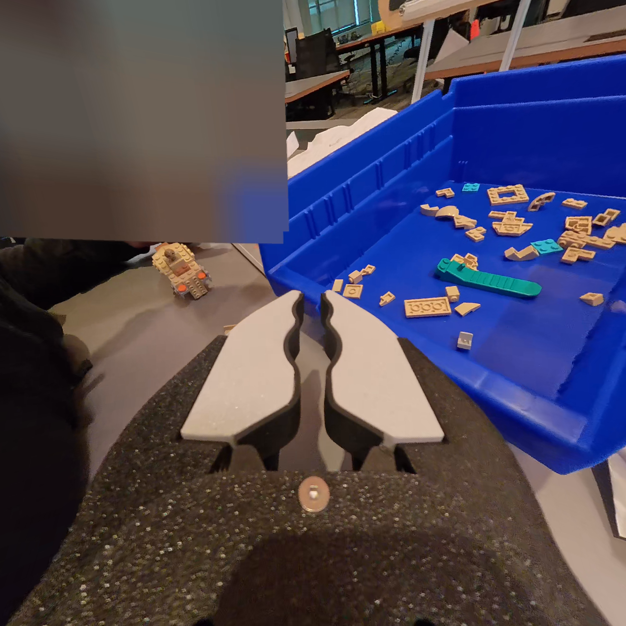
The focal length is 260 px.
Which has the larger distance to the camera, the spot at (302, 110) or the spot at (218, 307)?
spot at (302, 110)
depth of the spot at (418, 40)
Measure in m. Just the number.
3.742
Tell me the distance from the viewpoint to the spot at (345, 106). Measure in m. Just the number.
4.335
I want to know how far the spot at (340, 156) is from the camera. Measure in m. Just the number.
0.216
